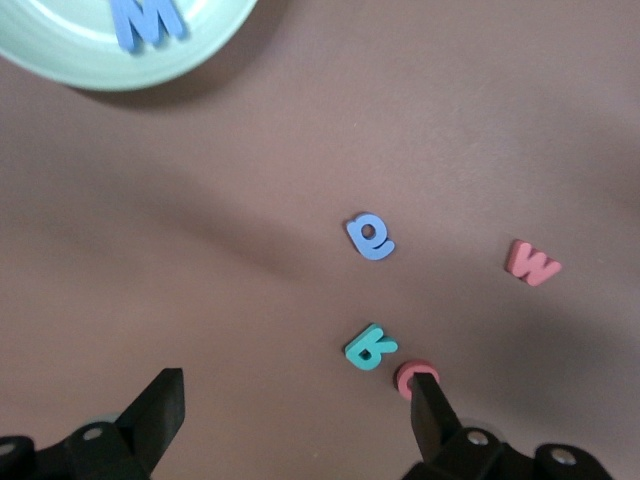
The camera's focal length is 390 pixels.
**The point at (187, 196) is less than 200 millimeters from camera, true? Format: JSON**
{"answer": false}

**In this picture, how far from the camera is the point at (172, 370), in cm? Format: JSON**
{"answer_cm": 14.4}

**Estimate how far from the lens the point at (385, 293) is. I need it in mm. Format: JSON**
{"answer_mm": 282}

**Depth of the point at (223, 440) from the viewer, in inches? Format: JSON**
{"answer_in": 12.3}

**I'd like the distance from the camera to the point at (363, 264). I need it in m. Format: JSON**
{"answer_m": 0.275}

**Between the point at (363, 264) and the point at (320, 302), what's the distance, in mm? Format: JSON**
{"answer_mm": 42}

